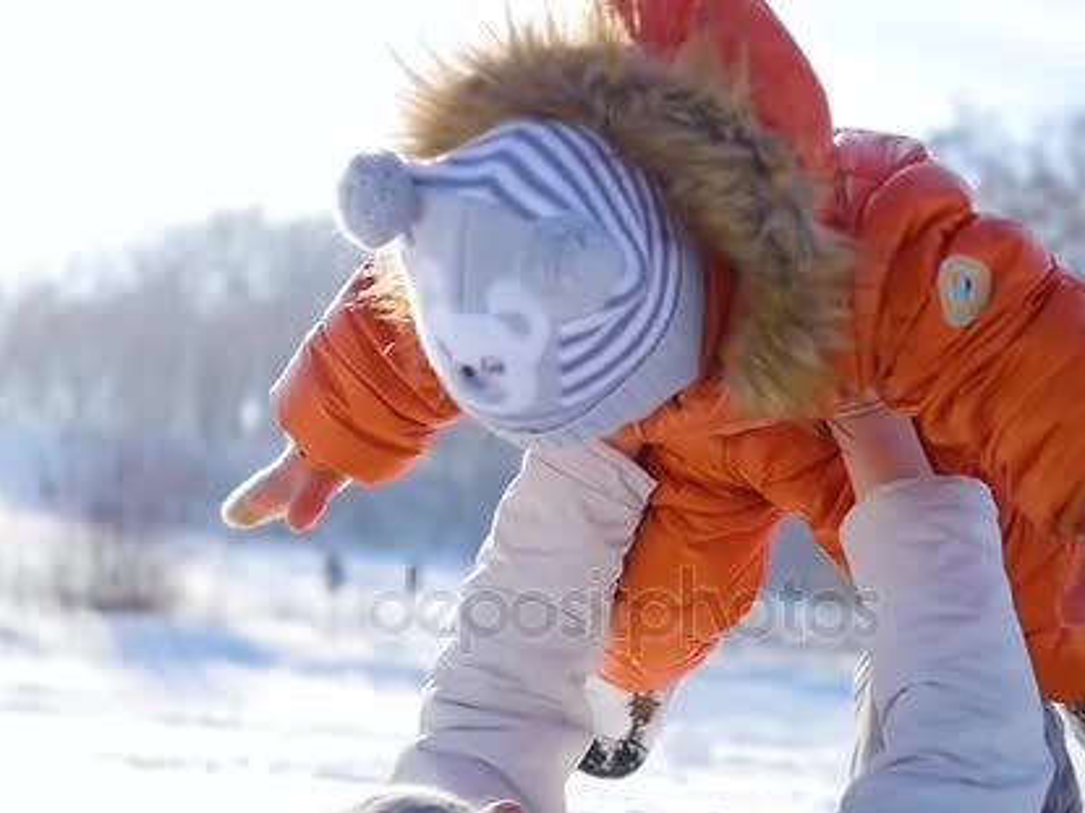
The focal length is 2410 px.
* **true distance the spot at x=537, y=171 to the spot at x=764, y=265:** 0.5 feet
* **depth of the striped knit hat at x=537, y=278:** 4.4 feet
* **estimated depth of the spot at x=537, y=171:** 4.5 feet
